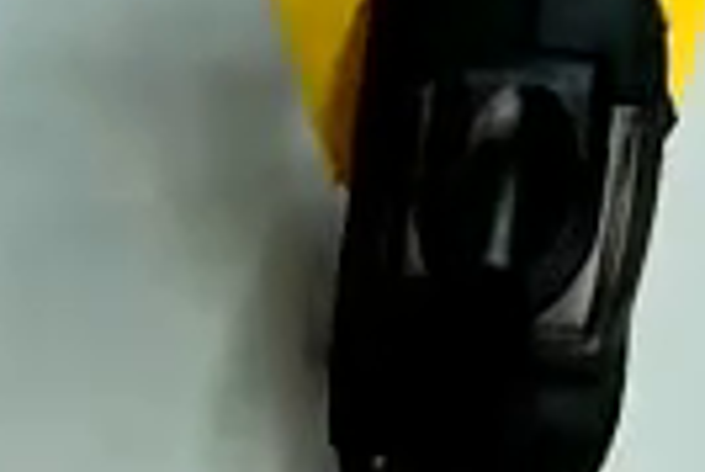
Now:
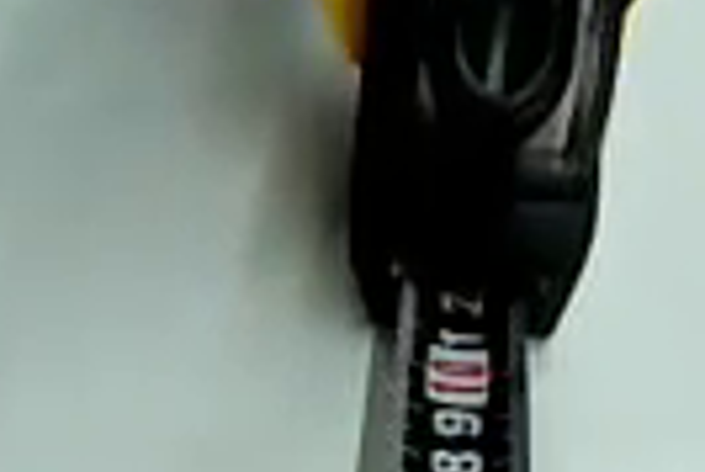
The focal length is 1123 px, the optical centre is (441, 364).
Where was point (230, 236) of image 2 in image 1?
[211, 347]
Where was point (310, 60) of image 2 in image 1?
[295, 169]
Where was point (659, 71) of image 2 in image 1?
[687, 164]
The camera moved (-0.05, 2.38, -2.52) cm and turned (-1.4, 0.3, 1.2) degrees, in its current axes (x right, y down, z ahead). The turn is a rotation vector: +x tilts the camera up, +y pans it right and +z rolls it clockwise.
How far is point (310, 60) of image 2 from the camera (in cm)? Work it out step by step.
Match in image 1: (295, 169)
Lens distortion: too large to triangulate
Depth by eye: about 30.8 cm
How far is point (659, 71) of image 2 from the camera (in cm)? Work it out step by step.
Match in image 1: (687, 164)
Lens distortion: too large to triangulate
Depth by eye: about 32.3 cm
